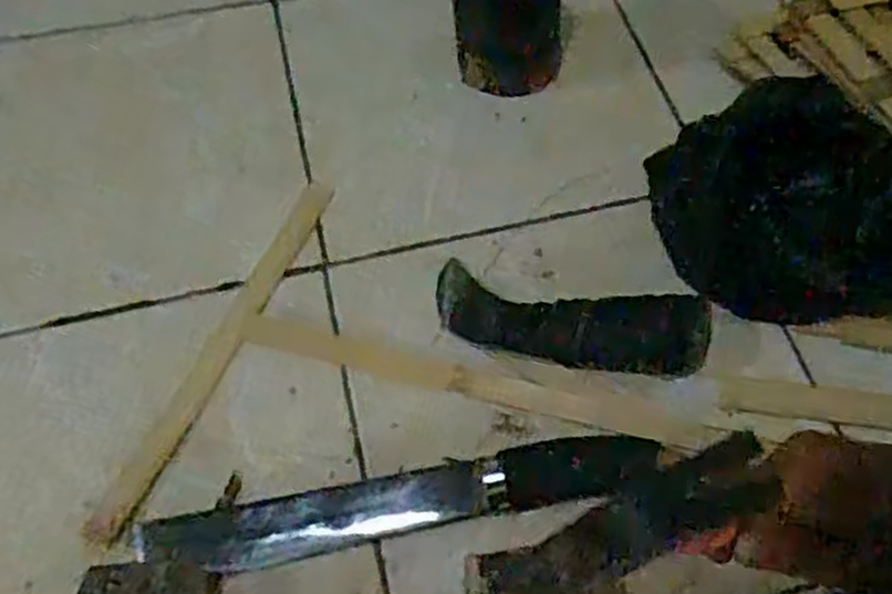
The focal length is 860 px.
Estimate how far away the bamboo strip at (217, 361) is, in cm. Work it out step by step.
Endpoints: (328, 187), (93, 545)
Physical span ≈ 28.1 cm
Span in the image = √((328 − 93)² + (545 − 187)²) = 428 px
Depth = focal length × physical span ÷ span in the image = 860 × 28.1 ÷ 428 = 56.5 cm
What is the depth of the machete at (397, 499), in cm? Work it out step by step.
Endpoints: (134, 555), (660, 446)
Physical span ≈ 31.5 cm
Span in the image = √((660 − 134)² + (555 − 446)²) = 537 px
Depth = focal length × physical span ÷ span in the image = 860 × 31.5 ÷ 537 = 50.4 cm
